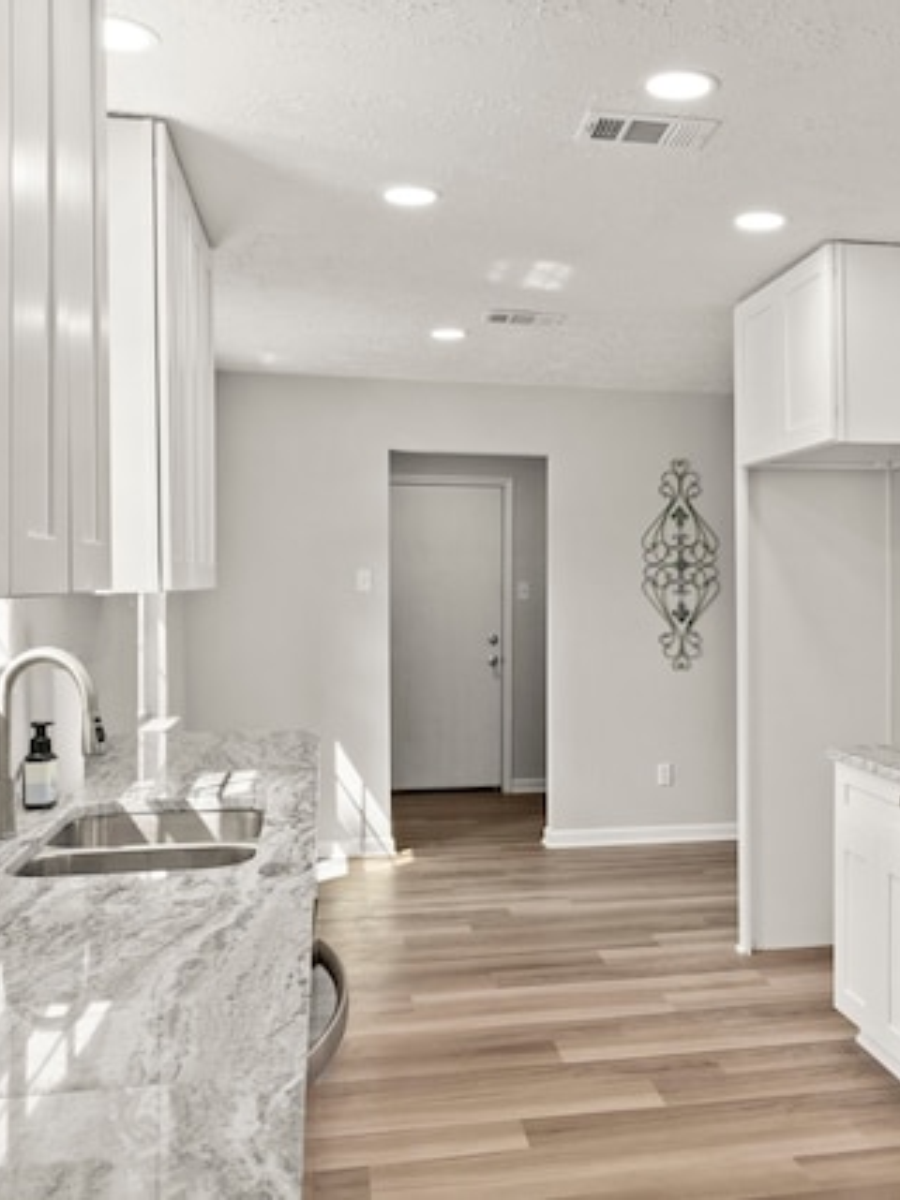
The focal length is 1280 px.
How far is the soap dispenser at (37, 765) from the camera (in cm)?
268.8
